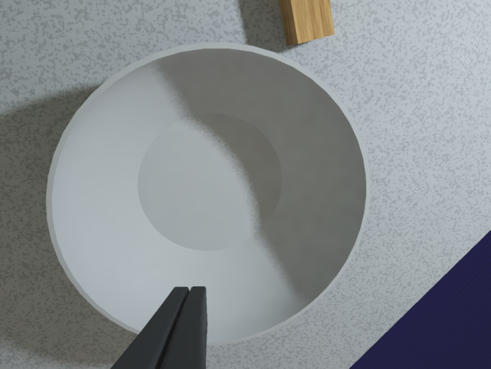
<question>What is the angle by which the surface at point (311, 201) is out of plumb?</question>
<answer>Around 51°</answer>
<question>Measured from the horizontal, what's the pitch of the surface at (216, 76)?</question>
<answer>Around 47°</answer>
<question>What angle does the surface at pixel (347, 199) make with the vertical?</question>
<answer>Around 21°</answer>
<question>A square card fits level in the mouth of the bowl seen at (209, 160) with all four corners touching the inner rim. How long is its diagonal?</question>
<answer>Around 19 cm</answer>
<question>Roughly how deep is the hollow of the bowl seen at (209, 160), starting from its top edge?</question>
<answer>Around 6 cm</answer>
